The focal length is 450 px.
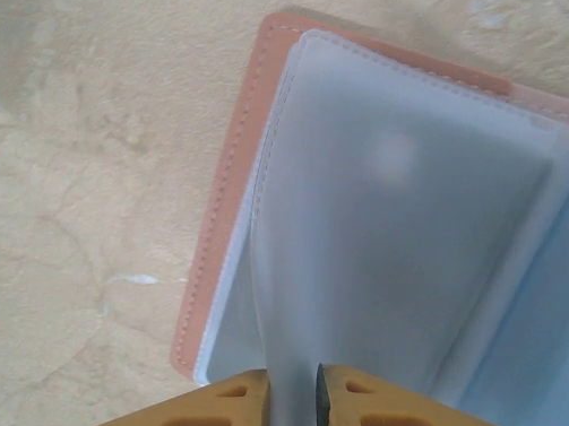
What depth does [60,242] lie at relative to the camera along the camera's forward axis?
5.91 inches

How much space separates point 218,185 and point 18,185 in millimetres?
78

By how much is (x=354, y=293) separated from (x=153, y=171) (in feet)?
0.223

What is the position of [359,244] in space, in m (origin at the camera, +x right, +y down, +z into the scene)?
(0.018, 0.008, 0.105)

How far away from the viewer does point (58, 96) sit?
141mm

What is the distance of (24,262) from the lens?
6.23 inches

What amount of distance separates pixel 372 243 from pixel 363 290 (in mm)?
12

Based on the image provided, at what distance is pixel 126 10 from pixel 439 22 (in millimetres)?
85

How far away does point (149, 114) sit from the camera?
0.129 m

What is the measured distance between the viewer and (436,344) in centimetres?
10.2

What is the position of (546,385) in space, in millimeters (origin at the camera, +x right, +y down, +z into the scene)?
(57, 38, 94)

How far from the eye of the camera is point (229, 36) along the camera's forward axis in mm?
116

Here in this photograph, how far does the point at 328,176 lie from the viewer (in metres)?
0.106

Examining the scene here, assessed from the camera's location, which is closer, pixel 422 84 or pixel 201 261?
pixel 422 84

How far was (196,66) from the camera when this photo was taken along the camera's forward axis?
0.397 feet

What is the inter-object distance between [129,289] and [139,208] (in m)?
0.027

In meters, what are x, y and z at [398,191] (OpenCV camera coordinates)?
(0.026, -0.005, 0.099)

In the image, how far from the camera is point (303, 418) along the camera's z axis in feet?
0.300

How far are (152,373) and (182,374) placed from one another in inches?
0.48

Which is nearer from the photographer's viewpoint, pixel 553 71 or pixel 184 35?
pixel 553 71

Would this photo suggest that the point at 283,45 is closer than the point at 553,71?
No
